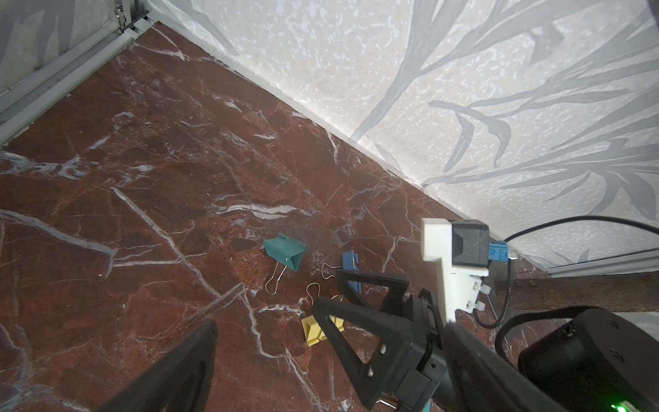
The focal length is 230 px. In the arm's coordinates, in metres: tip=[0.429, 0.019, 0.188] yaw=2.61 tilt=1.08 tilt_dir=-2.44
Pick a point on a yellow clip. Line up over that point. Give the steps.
Yellow clip: pixel (311, 332)
Spot straight below the gripper: (234, 342)
Error right in the picture ≈ 0.079 m
Error up in the picture ≈ 0.009 m
Picture right, in the arm's axes = (cos(yaw), sin(yaw)) = (cos(2.61), sin(2.61)) = (-0.862, 0.507)
Picture up, in the arm's axes = (-sin(yaw), cos(yaw)) = (-0.507, -0.862)
Move = error right × picture right + error up × picture up = 0.079 × (-0.862, 0.507) + 0.009 × (-0.507, -0.862) = (-0.073, 0.032) m
Goal = tip + move = (0.429, 0.019) + (-0.073, 0.032) = (0.356, 0.051) m
Length of the move = √((-0.073)² + 0.032²) = 0.080 m
Lined up already (within 0.02 m)? 0.080 ≥ 0.02, so no
